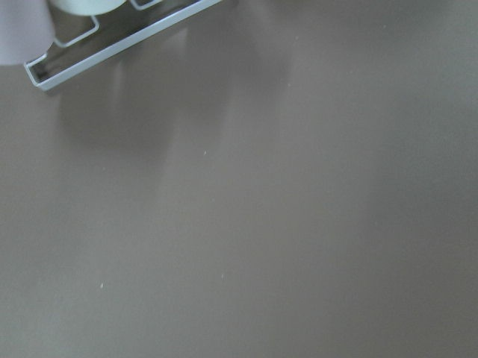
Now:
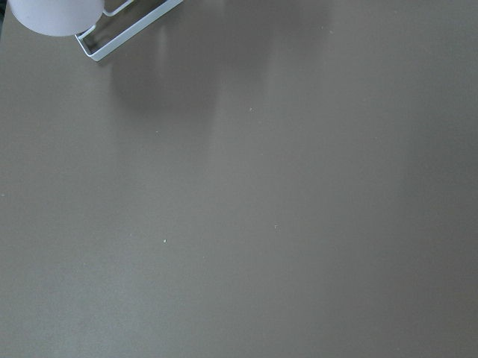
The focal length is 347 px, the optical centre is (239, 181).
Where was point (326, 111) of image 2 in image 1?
[277, 162]
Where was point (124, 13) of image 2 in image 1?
[80, 45]
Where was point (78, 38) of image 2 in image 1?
[26, 66]
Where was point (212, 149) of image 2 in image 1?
[159, 191]
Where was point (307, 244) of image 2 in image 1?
[250, 296]
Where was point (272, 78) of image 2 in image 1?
[226, 124]
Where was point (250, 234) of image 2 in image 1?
[192, 283]
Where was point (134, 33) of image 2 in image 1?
[88, 66]
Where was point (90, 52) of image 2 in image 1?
[39, 80]
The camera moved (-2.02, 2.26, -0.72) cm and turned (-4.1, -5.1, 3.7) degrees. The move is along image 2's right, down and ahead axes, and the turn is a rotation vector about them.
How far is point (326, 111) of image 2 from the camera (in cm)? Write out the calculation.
Match in image 1: (277, 162)
Lens distortion: small
Without the rotation = (277, 162) rotated by (4.1, 5.1, -3.7) degrees = (307, 133)
Disparity in y = 133 - 111 = 22 px
Pixels from centre = 133 - 181 = -48 px
Depth = (focal length · move down - pixels from centre · move ahead) / disparity = (347 · 2.26 - (-48) · (-0.72)) / 22 = (784.22 - 34.56) / 22 = 749.66 / 22 = 34.1 cm
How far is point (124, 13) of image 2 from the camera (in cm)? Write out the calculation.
Match in image 1: (80, 45)
Lens distortion: small
Without the rotation = (80, 45) rotated by (4.1, 5.1, -3.7) degrees = (103, 31)
Disparity in x = 103 - 124 = -21 px
Pixels from centre = 103 - 239 = -136 px
Depth = (focal length · move right - pixels from centre · move ahead) / disparity = (347 · (-2.02) - (-136) · (-0.72)) / (-21) = (-700.94 - 97.92) / (-21) = -798.86 / (-21) = 38.0 cm
